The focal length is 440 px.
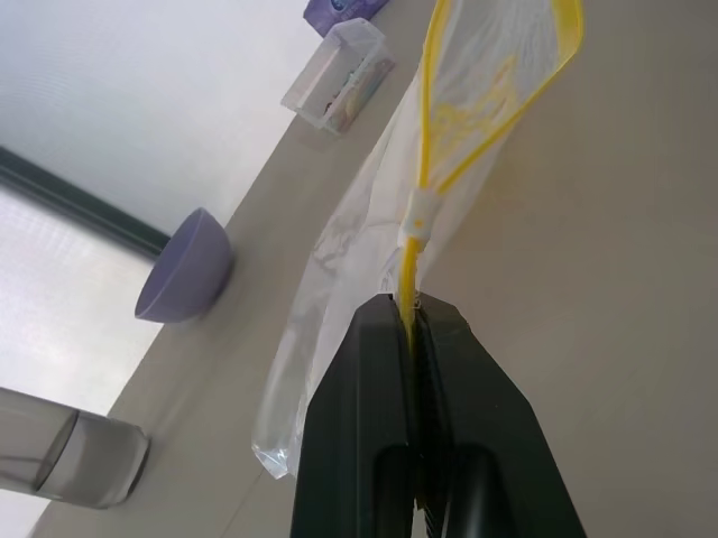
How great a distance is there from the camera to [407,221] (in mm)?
92

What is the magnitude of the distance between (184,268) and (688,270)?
41.4cm

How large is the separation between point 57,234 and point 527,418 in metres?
0.822

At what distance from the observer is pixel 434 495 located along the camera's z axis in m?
0.065

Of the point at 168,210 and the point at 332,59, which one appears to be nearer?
the point at 332,59

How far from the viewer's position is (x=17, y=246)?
2.247ft

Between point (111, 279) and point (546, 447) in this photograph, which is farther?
point (111, 279)

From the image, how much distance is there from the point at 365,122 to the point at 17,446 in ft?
1.309

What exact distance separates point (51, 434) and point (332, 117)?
1.226ft

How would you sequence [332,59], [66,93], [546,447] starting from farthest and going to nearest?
1. [66,93]
2. [332,59]
3. [546,447]

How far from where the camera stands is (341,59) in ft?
1.518

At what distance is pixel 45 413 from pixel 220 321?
165mm

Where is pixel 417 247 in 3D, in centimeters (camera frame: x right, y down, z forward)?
(1.2, -0.5, 9.1)

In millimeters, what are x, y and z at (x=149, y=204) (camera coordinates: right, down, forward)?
(-358, -118, 758)

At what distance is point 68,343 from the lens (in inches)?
29.20

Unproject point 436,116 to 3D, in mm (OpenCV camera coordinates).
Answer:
(19, -37, 103)

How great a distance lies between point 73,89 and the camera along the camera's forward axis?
2.172 feet

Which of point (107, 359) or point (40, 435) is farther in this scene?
point (107, 359)

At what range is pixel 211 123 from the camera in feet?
2.467

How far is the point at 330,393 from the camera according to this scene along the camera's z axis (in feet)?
0.222

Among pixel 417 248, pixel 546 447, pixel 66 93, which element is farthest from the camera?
pixel 66 93

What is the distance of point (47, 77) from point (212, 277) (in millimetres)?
462

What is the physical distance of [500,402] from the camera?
64mm
